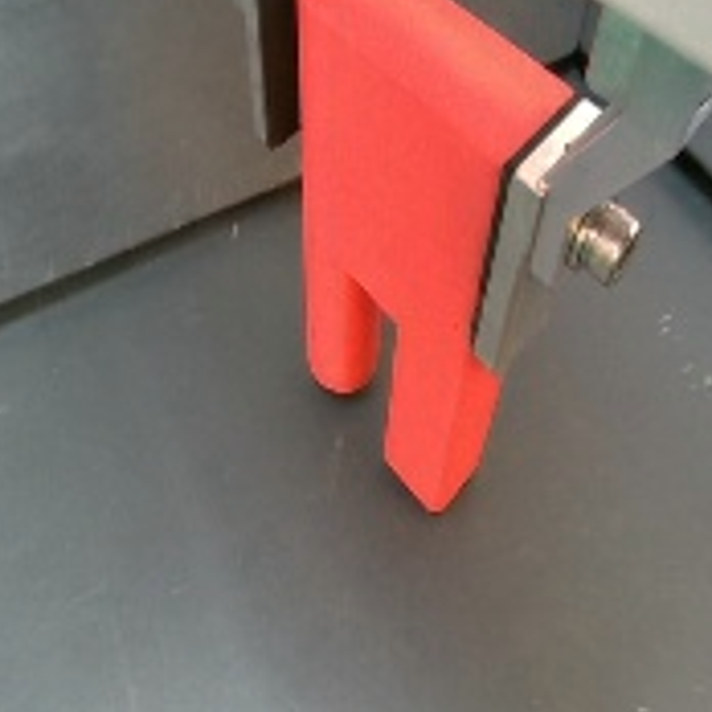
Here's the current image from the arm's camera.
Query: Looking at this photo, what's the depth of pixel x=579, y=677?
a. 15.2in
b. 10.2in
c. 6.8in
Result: c
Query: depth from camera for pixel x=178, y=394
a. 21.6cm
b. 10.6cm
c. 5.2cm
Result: a
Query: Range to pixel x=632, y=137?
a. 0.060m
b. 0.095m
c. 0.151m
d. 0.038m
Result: b
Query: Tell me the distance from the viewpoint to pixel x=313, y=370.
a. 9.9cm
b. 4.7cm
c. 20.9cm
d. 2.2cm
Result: c
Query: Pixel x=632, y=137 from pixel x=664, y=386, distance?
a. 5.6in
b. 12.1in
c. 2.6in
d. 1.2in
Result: a
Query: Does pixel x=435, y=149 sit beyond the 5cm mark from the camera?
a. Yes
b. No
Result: a
